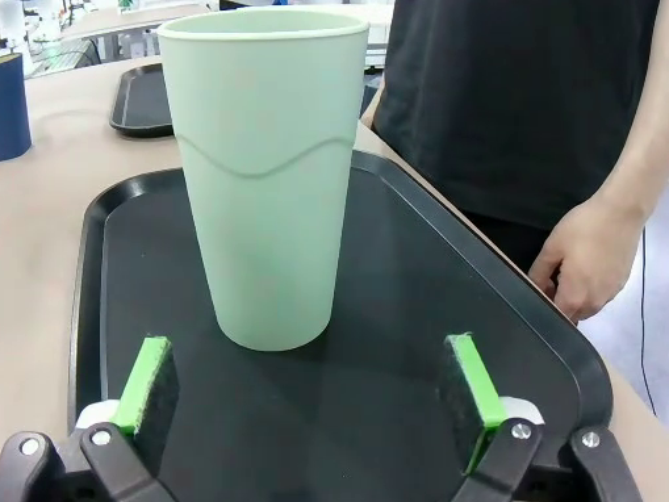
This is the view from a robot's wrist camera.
1. How far away does the point at [9, 67] sit from the point where this was shot? (in cm) Digits only.
41.4
2. What distance separates the point at [655, 175] from the point at [9, 67]? (in cm) Digits only.
62.3
3. Quick one: the point at [396, 172] nearer the lens than the point at [497, 276]? Write 1 for yes and 0 for no.
0
4. Seen from the camera, which is farther off, the point at [589, 112] or the point at [20, 134]?
point at [20, 134]
5. Need the closer of the point at [655, 175] and the point at [655, 359] to the camera.
point at [655, 175]
